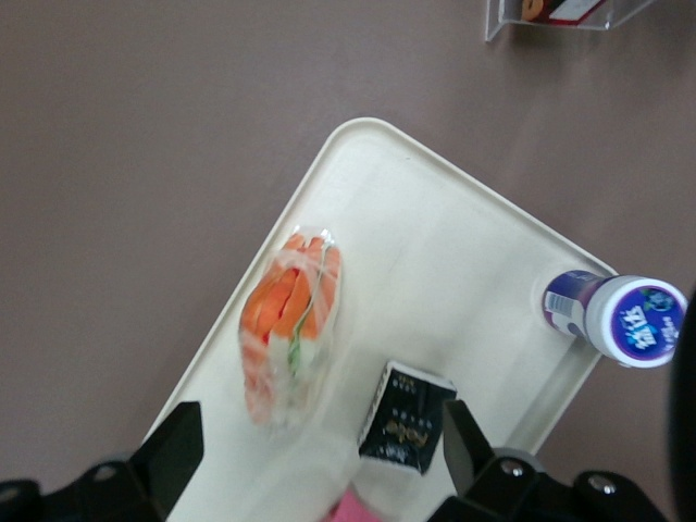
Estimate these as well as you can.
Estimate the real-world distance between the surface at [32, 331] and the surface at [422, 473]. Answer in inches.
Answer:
~12.7 in
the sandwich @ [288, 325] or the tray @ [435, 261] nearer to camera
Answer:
the sandwich
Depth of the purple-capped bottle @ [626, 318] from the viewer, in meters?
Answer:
~0.245 m
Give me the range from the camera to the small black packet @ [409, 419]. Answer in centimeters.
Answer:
~30.4 cm
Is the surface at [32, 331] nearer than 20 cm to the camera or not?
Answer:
no
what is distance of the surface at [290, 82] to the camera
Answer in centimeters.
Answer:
~31.7 cm
